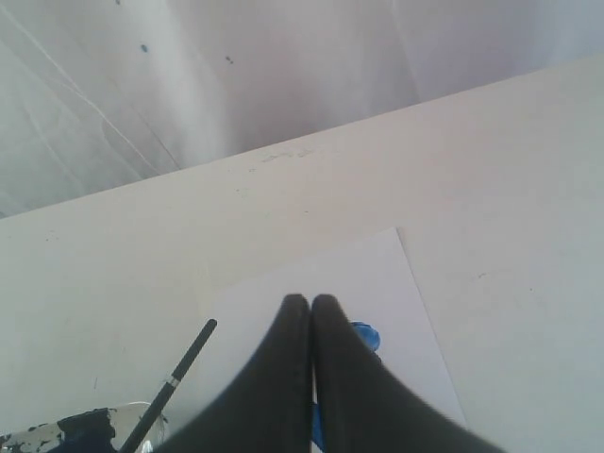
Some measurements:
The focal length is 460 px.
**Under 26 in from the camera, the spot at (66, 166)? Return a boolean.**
False

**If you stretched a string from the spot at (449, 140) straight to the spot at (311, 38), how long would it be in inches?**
9.0

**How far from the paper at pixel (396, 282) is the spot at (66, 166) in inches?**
26.4

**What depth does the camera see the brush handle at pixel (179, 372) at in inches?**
15.3

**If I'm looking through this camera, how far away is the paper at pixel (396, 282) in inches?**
16.2

